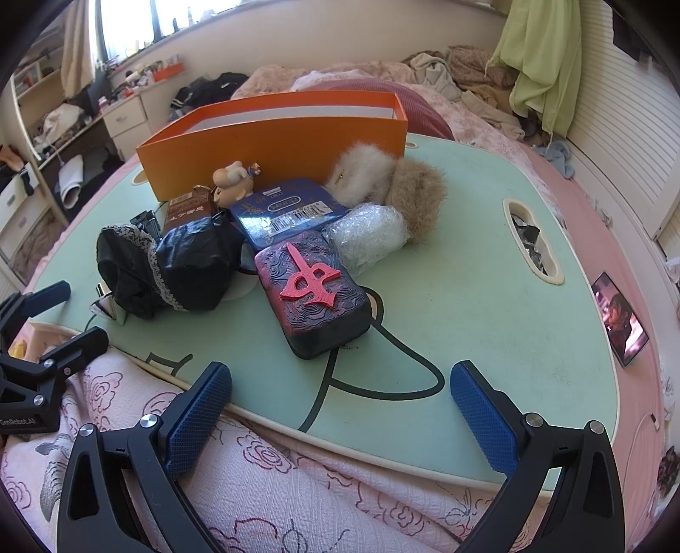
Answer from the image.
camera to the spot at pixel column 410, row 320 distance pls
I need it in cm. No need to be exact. about 13 centimeters
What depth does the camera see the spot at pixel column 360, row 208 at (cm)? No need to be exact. about 14 centimeters
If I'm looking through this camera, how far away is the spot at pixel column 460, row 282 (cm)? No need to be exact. about 15 centimeters
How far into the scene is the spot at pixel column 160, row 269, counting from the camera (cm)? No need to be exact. about 11 centimeters
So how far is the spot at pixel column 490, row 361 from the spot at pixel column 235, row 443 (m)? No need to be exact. about 0.12 meters
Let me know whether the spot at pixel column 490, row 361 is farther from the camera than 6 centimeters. yes
